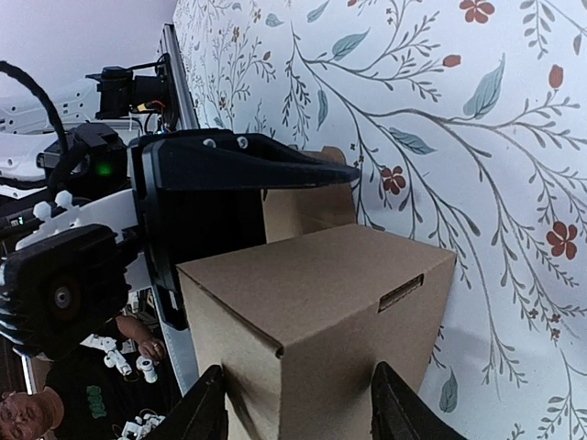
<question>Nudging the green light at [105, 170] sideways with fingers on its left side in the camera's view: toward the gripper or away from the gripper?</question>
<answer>toward the gripper</answer>
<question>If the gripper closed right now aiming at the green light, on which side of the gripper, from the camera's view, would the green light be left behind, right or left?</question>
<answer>left</answer>
